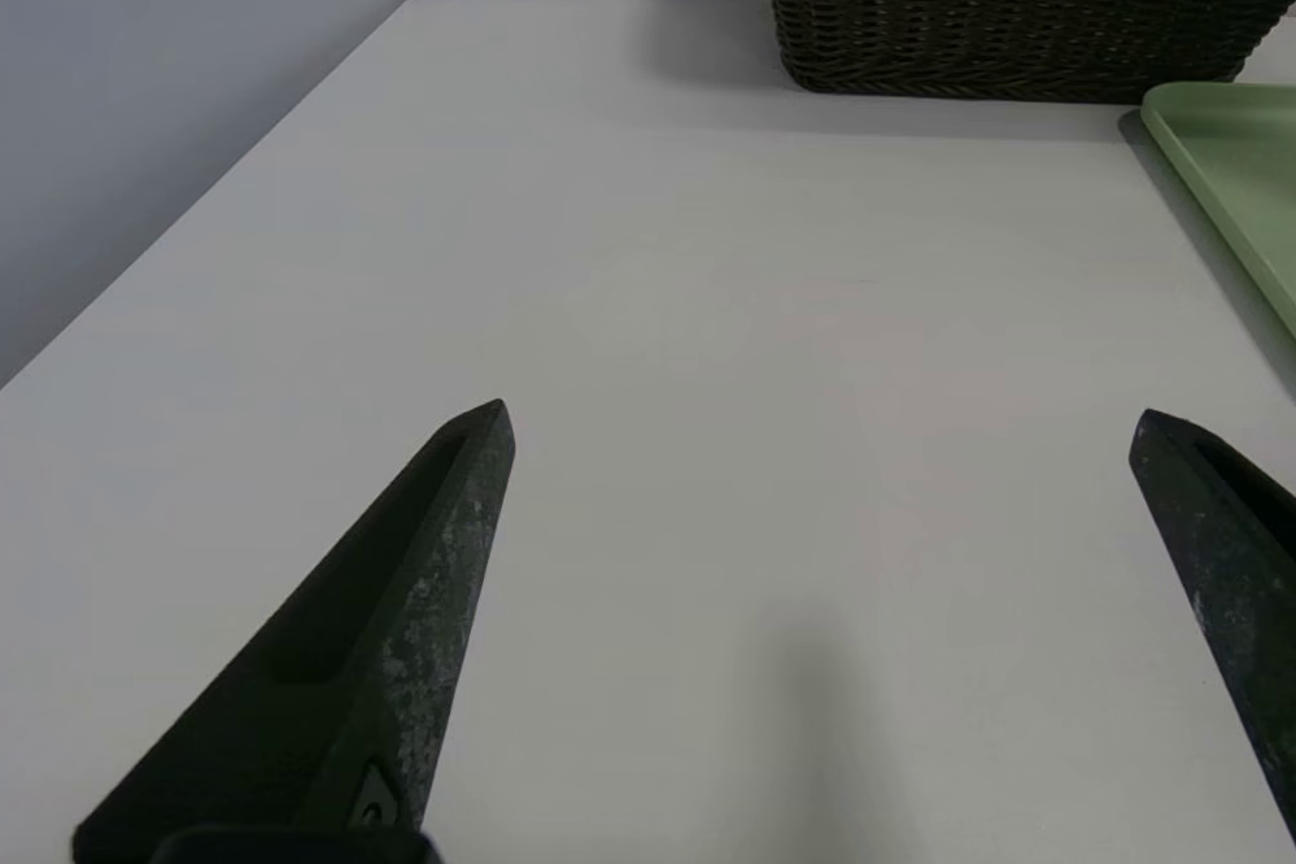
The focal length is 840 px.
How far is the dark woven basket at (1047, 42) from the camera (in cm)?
41.6
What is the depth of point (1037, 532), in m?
0.228
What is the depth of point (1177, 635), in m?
0.205
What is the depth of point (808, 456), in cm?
24.7
